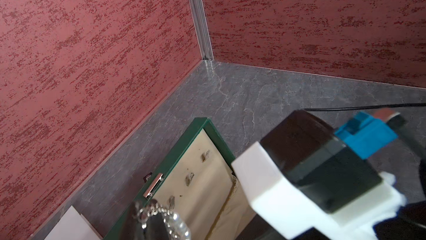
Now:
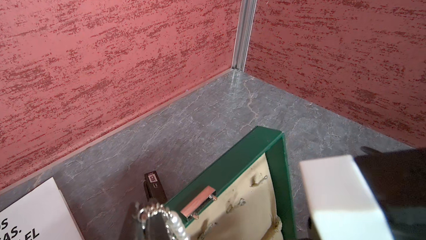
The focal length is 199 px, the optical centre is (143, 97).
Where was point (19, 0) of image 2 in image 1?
[6, 79]
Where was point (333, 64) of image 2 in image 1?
[277, 31]
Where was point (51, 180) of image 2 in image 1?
[71, 208]
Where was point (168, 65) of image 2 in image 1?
[143, 79]
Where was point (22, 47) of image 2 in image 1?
[19, 113]
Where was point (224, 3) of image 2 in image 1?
[175, 11]
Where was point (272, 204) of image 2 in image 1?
[226, 168]
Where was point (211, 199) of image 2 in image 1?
[161, 181]
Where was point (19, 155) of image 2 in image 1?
[42, 197]
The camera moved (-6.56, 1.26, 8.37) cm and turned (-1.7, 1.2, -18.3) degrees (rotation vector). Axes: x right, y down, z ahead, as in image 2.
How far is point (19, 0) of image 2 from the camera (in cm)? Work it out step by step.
In image 1: (6, 79)
Lens distortion: small, but non-square pixels can throw off triangulation
Estimated depth ≈ 32.6 cm
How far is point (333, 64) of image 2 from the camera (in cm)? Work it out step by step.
In image 1: (277, 31)
Lens distortion: small, but non-square pixels can throw off triangulation
Estimated depth ≈ 51.8 cm
